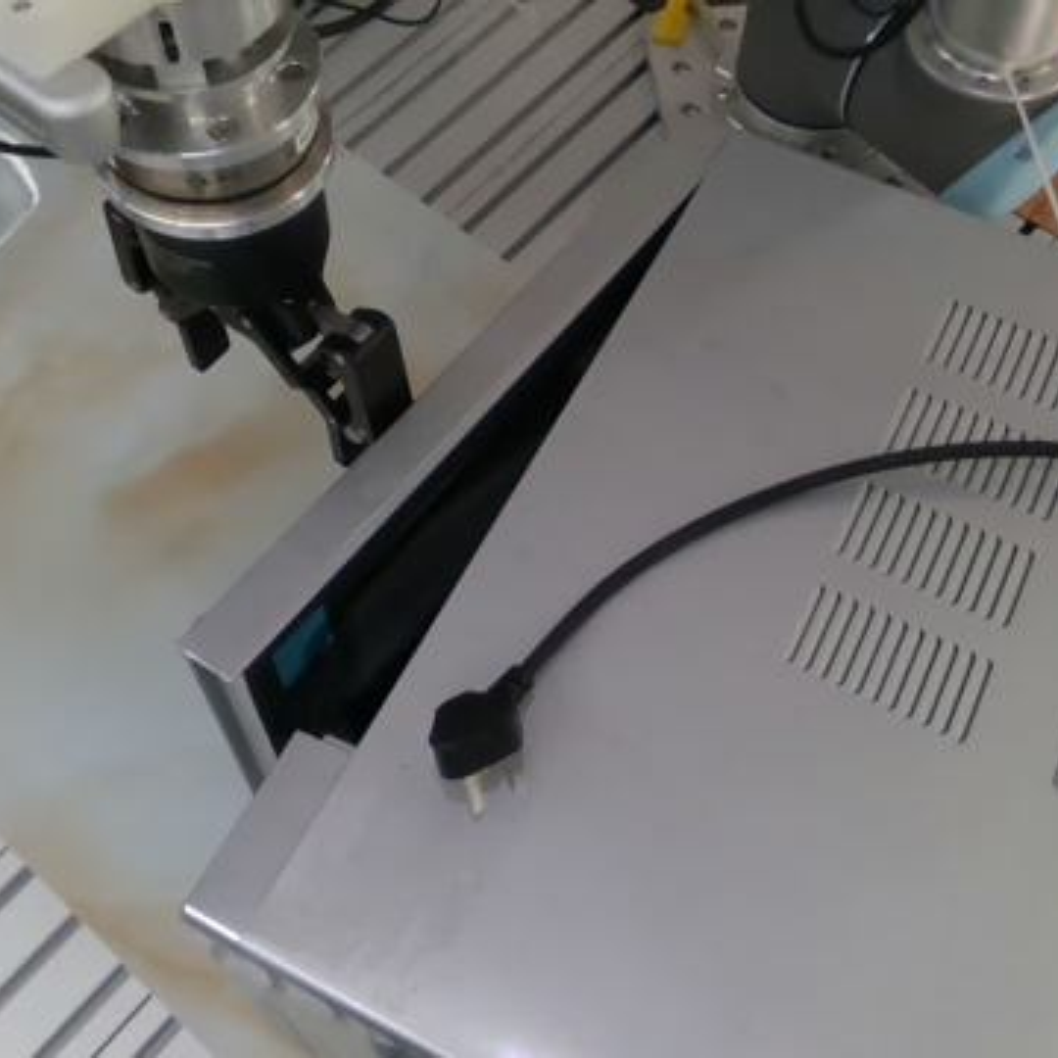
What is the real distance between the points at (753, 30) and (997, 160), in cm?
21.2
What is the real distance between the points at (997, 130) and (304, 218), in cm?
52.1
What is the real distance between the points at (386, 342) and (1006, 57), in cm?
47.1
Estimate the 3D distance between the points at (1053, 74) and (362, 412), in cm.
51.5
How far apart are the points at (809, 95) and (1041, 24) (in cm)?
20.3
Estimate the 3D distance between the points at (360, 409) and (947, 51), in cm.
48.2
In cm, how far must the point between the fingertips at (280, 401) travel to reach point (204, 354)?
4.4
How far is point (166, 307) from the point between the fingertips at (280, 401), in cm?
6.8
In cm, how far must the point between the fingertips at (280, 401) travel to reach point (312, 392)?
6.9
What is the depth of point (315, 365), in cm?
57.8
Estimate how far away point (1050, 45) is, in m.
0.800
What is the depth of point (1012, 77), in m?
0.821
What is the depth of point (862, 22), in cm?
89.8
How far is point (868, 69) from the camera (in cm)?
90.0
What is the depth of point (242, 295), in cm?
52.7
